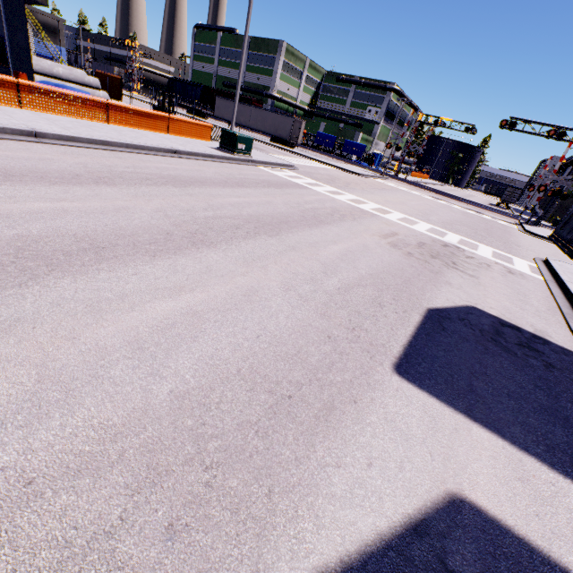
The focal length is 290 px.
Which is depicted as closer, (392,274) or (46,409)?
(46,409)

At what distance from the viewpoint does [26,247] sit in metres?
4.00

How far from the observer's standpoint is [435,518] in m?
2.29

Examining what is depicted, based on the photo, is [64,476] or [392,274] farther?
[392,274]

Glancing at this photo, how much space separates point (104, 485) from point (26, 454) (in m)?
0.59

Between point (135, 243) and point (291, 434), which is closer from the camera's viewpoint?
point (291, 434)

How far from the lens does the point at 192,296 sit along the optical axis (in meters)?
4.01

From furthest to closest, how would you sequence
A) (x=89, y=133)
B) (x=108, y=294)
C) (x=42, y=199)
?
(x=89, y=133) → (x=42, y=199) → (x=108, y=294)

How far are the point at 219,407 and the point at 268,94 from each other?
62496 millimetres

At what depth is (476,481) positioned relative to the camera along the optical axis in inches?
105

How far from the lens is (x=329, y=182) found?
19.2 m

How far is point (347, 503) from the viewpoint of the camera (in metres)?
2.21

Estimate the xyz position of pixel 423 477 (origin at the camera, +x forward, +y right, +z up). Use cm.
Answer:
(256, 123, -171)

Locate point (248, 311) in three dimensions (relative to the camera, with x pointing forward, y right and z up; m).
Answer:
(4.07, -0.54, -0.35)

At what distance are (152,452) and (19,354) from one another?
1.59m

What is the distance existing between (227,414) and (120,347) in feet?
4.36

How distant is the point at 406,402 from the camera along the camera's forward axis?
3.32 meters

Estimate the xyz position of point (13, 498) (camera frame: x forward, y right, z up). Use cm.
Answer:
(175, -166, -129)

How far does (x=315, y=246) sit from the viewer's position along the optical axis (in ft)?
23.6

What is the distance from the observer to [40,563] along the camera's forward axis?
155cm

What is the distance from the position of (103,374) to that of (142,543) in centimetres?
141

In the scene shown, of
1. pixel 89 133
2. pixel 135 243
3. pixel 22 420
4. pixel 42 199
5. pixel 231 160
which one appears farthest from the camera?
pixel 231 160

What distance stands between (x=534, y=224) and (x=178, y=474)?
1550 inches
